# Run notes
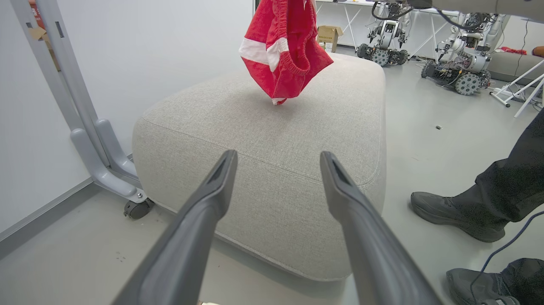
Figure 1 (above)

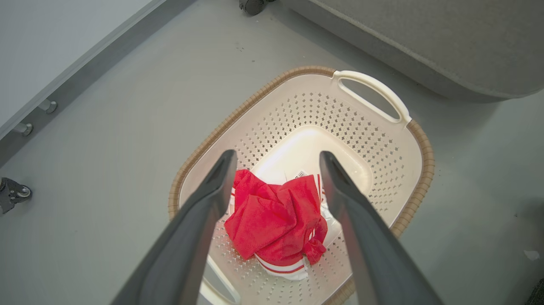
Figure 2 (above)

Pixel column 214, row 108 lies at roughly 18.6 in from the camera.
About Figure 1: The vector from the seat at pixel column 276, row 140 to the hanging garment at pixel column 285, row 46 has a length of 6.0 in.
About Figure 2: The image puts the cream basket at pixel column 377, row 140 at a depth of 12.3 in.
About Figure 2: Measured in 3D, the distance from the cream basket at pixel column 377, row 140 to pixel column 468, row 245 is 9.5 in.
